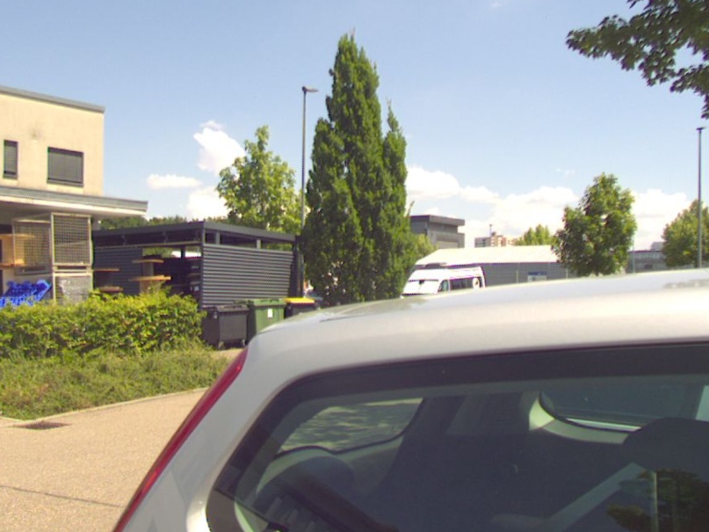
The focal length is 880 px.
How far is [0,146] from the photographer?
100 feet

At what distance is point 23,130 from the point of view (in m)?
31.4

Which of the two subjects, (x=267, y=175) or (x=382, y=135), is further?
(x=267, y=175)

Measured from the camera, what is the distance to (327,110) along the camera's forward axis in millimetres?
27934

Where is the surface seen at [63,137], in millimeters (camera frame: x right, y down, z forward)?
(-11167, -4794, 32770)

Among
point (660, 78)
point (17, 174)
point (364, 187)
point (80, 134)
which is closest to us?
point (660, 78)

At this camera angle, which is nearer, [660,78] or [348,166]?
[660,78]

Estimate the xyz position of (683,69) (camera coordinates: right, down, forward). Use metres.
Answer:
(3.83, -2.23, 10.83)

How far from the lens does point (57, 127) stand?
32.5 m

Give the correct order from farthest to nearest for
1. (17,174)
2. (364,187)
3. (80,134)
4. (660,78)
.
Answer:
(80,134), (17,174), (364,187), (660,78)

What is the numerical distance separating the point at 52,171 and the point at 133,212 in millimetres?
3781

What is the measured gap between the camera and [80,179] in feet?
110

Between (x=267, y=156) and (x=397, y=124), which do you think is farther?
(x=267, y=156)

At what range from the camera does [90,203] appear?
98.7ft

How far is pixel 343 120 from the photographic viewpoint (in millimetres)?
27554

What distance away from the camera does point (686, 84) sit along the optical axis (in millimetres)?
10992

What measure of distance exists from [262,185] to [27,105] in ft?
30.2

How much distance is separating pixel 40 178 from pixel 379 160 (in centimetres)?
1348

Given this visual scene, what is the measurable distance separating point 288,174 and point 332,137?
765 cm

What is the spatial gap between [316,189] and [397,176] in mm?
2535

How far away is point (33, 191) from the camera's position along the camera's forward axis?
28.7m

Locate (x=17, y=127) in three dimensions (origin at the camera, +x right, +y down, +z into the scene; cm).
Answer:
(-1240, -496, 3119)

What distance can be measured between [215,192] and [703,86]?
25.9 meters
